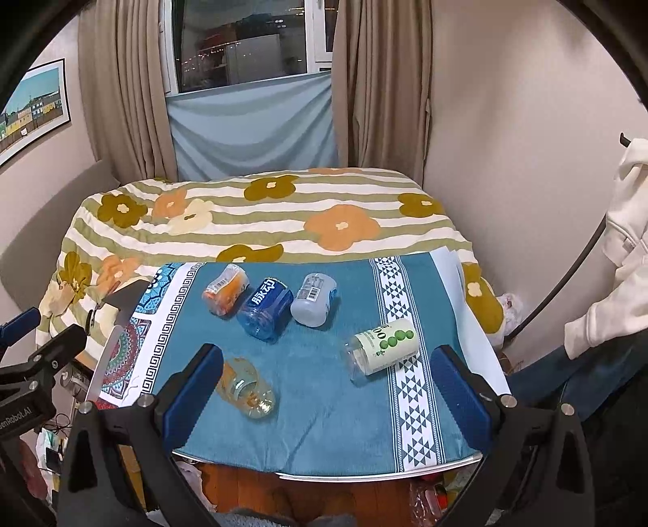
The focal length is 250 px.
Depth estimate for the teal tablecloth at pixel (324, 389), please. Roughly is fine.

approximately 34 cm

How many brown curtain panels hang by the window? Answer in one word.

Two

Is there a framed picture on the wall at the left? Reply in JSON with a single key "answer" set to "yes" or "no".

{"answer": "yes"}

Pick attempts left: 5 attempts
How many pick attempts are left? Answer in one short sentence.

There are 5 attempts left.

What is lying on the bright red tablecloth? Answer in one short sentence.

The tablecloth is teal, not red, and several cups are lying on it.

